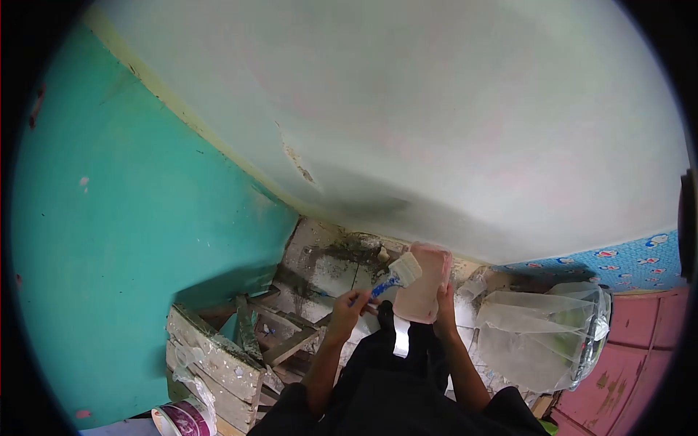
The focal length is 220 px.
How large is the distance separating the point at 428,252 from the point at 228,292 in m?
1.00

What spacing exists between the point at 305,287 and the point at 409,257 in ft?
3.78

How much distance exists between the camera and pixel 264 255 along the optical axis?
1211 mm

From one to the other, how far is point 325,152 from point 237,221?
647 millimetres

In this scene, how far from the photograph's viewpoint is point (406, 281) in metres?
0.48

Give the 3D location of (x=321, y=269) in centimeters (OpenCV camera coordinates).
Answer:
(-21.6, 29.2, 146.9)

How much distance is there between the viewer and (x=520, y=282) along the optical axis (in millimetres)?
1147

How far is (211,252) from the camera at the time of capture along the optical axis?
0.82 m

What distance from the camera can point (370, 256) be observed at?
1.45 m

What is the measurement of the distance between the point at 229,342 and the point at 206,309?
0.38m

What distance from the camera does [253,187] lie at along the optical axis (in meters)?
0.95

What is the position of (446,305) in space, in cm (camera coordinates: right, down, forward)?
(20.9, 18.0, 45.6)

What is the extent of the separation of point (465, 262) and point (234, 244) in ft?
4.53

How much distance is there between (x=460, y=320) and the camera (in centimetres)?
128.1

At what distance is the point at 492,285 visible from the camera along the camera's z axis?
1.29 metres

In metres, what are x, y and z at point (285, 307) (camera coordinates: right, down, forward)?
(-0.484, 0.573, 1.456)

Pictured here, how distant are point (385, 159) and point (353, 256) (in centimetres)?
107.8

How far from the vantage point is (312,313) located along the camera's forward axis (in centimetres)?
144.2
